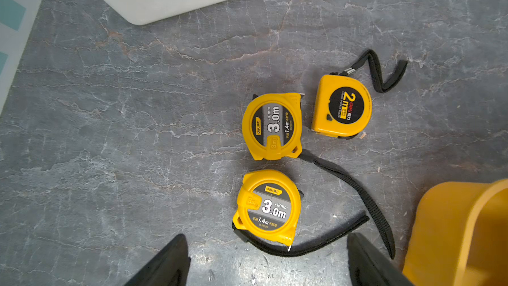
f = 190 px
The axial distance from the jaws to the yellow tape measure near column 267, row 214 is 0.063 metres.
